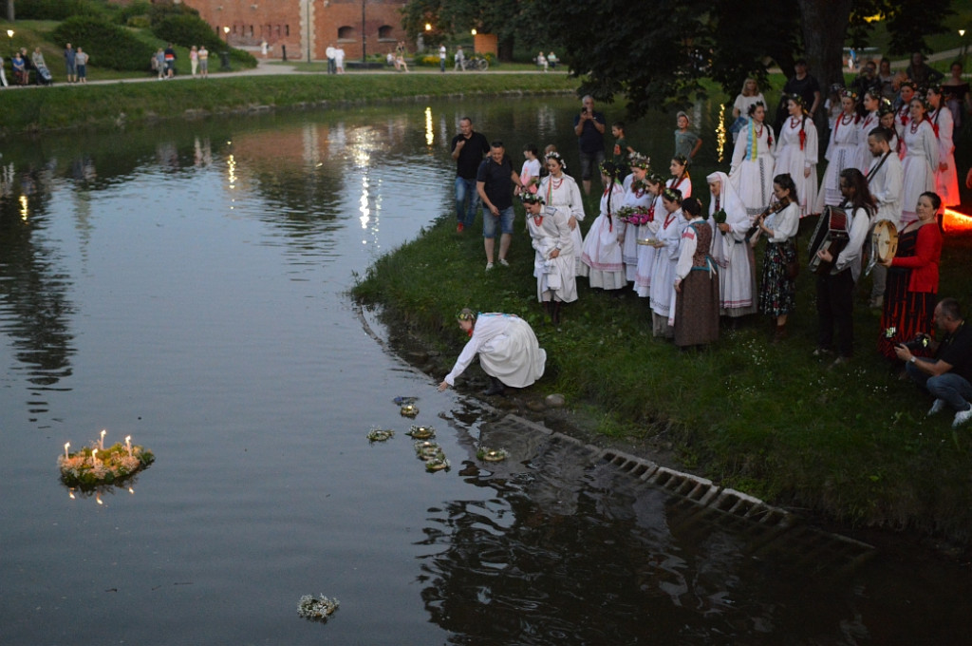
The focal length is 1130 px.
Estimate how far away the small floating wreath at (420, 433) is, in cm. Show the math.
Edges: (406, 432), (435, 434)
Physical span ≈ 30.7 cm
Span in the image = √((435 − 406)² + (434 − 432)²) = 29 px
Distance from the camera = focal length × physical span ÷ span in the image = 1130 × 30.7 ÷ 29 = 1196.2 cm
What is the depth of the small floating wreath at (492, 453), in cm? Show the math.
Edges: (476, 452), (507, 457)
Physical span ≈ 32.4 cm
Span in the image = √((507 − 476)² + (457 − 452)²) = 31 px
Distance from the camera = focal length × physical span ÷ span in the image = 1130 × 32.4 ÷ 31 = 1181.0 cm
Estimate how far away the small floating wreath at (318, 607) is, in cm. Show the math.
Edges: (297, 607), (339, 607)
Physical span ≈ 32.6 cm
Span in the image = 339 − 297 = 42 px
Distance from the camera = focal length × physical span ÷ span in the image = 1130 × 32.6 ÷ 42 = 877.1 cm
